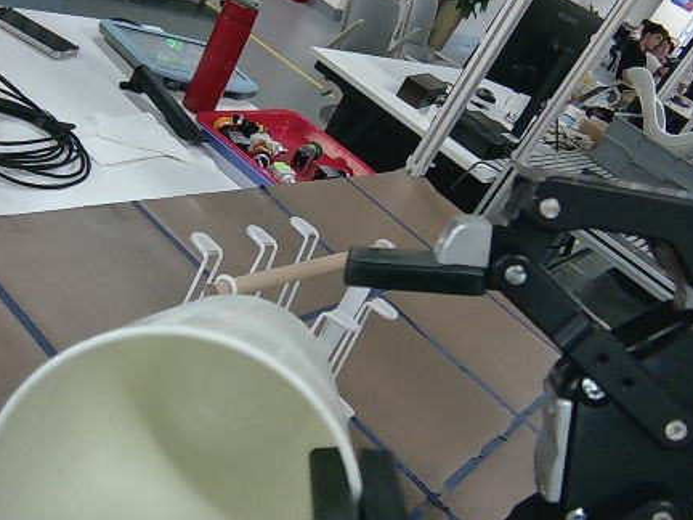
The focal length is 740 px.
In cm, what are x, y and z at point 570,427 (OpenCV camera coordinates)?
(5.8, 4.3, 19.8)

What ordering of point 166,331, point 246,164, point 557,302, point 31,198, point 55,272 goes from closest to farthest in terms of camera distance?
point 166,331
point 557,302
point 55,272
point 31,198
point 246,164

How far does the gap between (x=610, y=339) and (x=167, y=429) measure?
123 mm

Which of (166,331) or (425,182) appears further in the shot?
(425,182)

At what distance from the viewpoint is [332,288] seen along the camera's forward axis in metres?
0.95

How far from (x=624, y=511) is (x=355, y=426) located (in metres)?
0.57

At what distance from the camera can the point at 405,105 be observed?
7.076 feet

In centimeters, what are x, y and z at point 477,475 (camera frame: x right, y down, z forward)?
(13.4, 22.3, 78.8)

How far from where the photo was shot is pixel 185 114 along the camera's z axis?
1.28 metres

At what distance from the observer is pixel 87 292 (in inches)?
27.87

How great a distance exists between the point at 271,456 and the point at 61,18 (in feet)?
4.75

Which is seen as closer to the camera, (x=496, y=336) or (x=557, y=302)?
(x=557, y=302)

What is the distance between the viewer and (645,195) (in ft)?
0.62

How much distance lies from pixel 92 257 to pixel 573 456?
64.3 centimetres

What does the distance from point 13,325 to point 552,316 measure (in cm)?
55.3

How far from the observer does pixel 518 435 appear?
0.89 m

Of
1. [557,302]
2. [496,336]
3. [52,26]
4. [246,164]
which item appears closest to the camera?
[557,302]

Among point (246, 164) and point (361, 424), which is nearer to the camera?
point (361, 424)

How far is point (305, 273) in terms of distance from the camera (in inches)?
22.85

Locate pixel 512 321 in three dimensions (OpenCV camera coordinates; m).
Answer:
(0.248, 0.092, 1.136)

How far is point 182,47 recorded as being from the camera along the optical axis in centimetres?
154.5

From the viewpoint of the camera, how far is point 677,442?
19.4 centimetres

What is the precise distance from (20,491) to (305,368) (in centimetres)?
7.2
